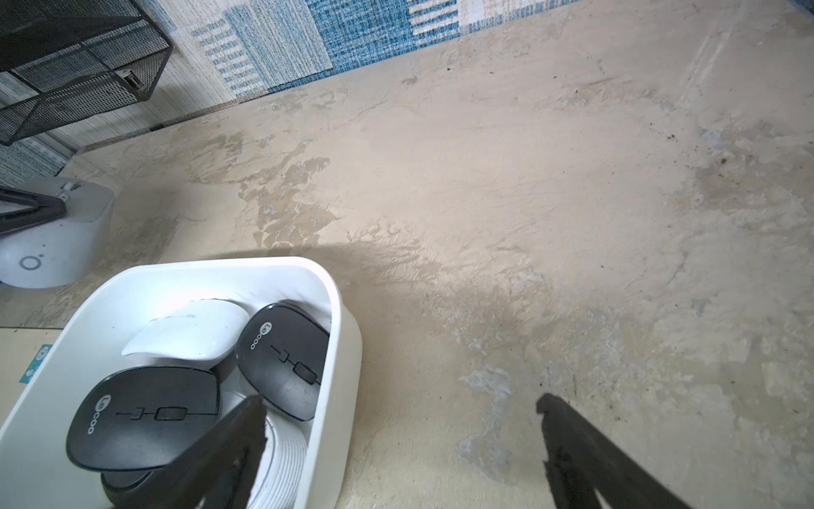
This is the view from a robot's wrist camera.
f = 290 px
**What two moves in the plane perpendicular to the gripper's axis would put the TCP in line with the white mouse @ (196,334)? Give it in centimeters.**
To line the gripper up with the white mouse @ (196,334) in its own frame, it should move 16.5 centimeters to the left and 6.8 centimeters down.

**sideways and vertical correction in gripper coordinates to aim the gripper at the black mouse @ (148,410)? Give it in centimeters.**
The in-plane displacement from the gripper axis to the black mouse @ (148,410) amounts to 16.4 centimeters to the left and 8.0 centimeters down.

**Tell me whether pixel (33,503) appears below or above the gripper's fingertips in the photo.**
In the photo, pixel (33,503) is below the gripper's fingertips.

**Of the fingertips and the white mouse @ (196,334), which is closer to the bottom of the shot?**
The fingertips are nearer the bottom of the shot than the white mouse @ (196,334).

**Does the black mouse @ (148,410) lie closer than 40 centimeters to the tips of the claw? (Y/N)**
Y

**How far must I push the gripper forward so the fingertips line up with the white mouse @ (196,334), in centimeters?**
11.2 centimeters ahead.

